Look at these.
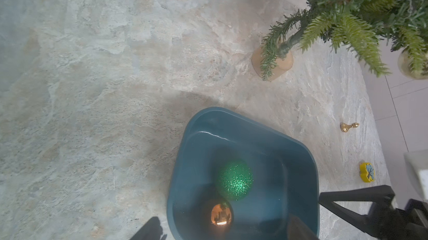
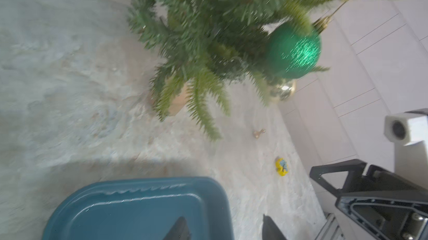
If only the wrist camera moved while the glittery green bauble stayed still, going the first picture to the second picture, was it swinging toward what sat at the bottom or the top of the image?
the bottom
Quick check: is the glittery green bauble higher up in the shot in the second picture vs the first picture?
yes
